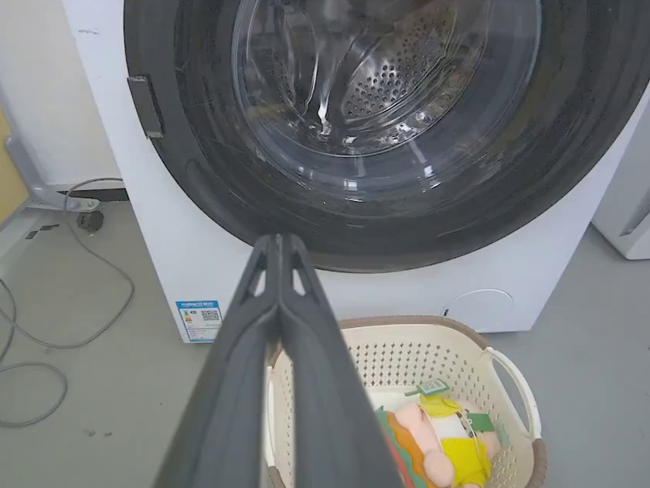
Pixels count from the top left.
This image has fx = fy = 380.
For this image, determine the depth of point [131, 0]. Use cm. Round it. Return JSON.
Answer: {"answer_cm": 30}
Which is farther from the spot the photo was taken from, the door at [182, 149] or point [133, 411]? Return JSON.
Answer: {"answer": "point [133, 411]"}
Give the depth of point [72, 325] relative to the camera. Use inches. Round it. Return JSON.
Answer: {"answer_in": 29}
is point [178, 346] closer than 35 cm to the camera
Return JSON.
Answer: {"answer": false}
